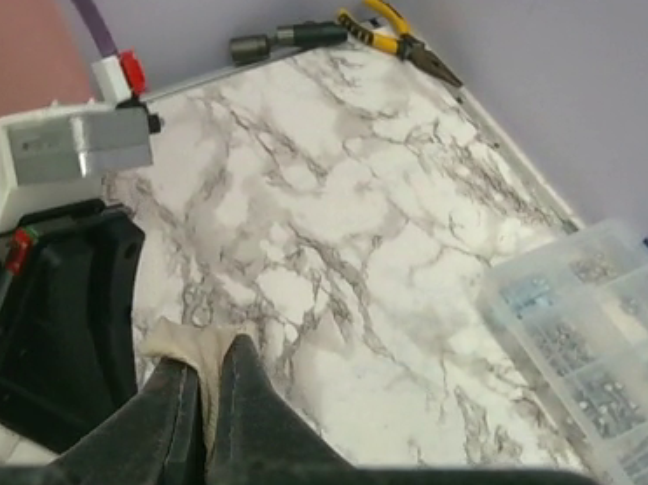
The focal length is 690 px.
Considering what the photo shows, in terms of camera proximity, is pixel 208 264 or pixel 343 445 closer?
pixel 343 445

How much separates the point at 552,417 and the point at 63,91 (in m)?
0.469

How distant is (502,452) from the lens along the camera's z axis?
0.521 metres

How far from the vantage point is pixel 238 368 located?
0.373 ft

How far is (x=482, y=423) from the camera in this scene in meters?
0.533

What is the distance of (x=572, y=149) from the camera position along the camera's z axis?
2.057ft

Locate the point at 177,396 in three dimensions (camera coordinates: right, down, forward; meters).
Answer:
(-0.022, 0.023, 0.099)

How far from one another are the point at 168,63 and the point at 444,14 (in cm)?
29.7

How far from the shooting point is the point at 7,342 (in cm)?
27.7

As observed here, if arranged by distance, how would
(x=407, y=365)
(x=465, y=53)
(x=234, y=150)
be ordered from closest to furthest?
1. (x=407, y=365)
2. (x=234, y=150)
3. (x=465, y=53)

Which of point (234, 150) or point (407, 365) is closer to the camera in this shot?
point (407, 365)

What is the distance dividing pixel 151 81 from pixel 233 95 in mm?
108

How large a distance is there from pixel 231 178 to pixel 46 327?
1.285 ft

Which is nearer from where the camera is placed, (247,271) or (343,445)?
(343,445)

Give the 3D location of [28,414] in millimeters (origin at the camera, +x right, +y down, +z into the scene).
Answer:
(-135, 79, 299)

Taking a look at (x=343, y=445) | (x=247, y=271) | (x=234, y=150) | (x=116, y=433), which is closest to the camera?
(x=116, y=433)

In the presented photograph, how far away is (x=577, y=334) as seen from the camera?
0.539 meters

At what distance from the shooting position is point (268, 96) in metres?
0.715

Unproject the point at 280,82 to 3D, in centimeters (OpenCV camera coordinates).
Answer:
(-4.7, -16.9, 72.7)

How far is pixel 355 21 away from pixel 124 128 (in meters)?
0.555

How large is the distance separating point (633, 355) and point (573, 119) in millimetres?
205

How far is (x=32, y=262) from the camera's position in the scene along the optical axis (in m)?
0.261

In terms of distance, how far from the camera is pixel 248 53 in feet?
2.456
